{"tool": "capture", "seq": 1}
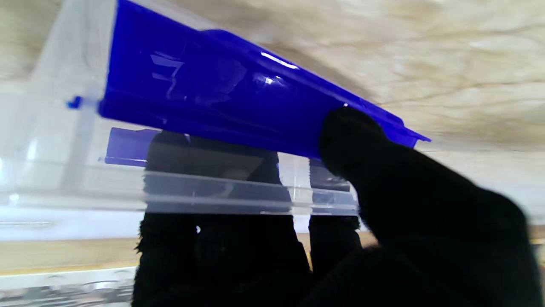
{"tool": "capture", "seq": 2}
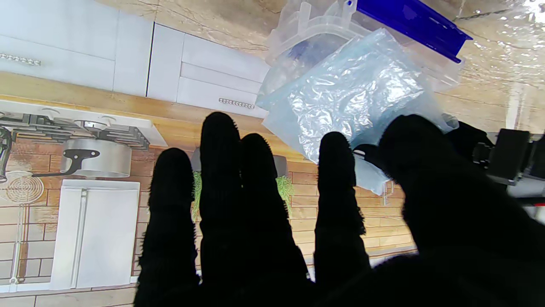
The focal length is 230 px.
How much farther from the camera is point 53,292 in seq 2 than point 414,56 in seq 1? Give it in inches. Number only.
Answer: 10.0
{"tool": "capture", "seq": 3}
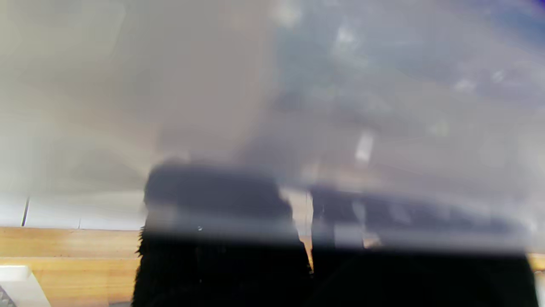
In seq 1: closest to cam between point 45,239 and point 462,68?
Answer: point 462,68
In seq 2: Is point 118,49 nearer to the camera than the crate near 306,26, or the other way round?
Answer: crate near 306,26
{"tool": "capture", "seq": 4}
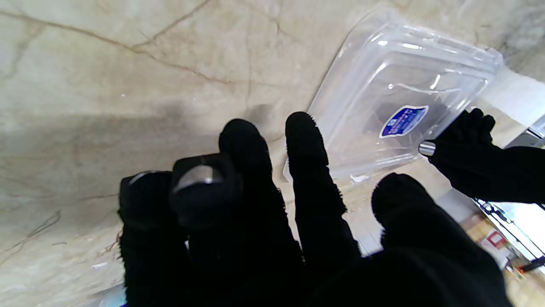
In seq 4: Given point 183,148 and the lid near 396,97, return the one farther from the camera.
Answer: lid near 396,97
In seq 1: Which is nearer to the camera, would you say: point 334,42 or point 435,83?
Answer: point 334,42
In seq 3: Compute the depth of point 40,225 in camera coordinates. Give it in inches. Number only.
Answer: 9.8
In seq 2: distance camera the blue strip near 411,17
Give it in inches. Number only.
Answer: 8.1
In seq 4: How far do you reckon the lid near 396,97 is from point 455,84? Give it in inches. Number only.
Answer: 3.4
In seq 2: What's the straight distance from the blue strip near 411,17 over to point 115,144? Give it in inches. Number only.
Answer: 18.0
